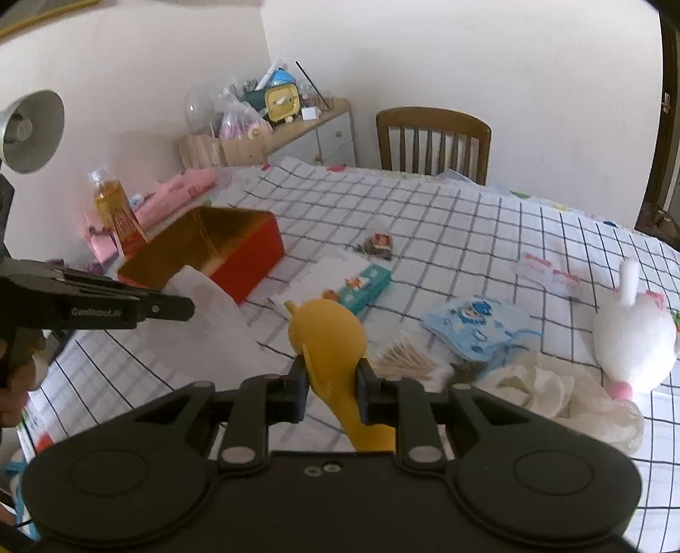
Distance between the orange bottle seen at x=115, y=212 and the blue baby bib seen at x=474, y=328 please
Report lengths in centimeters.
59.5
